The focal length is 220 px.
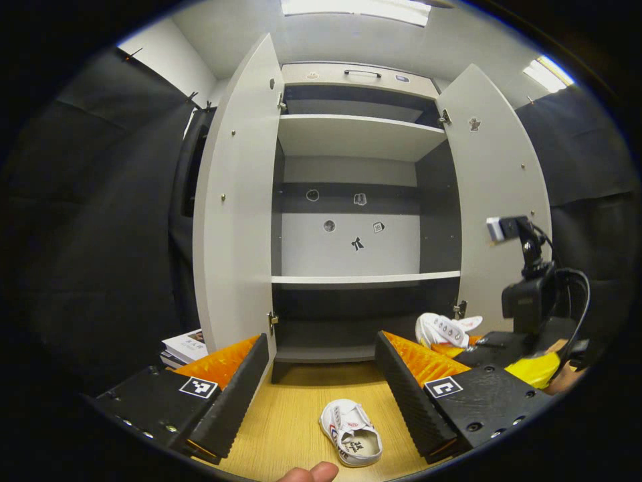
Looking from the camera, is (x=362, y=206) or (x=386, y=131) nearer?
(x=386, y=131)

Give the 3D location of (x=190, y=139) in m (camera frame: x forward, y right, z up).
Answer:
(0.825, -0.668, 0.585)

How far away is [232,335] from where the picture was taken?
0.751ft

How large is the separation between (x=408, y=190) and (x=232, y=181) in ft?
1.97

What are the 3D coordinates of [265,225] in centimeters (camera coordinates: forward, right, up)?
(42.3, -11.2, 3.6)

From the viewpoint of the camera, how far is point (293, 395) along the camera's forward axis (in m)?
0.38

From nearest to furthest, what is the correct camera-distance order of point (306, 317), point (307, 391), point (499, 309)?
1. point (499, 309)
2. point (307, 391)
3. point (306, 317)

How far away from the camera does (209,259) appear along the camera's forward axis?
203 mm

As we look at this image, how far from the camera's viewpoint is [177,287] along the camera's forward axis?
2.550 feet

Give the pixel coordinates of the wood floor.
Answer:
(296, 408)

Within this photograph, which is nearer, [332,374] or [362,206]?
[332,374]

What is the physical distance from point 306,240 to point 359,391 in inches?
20.62

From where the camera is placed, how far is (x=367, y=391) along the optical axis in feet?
1.25

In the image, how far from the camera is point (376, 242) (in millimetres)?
682

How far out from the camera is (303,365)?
0.53m

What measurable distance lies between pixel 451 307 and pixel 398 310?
243 mm

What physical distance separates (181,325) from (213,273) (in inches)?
33.53

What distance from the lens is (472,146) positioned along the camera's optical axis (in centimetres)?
36.0
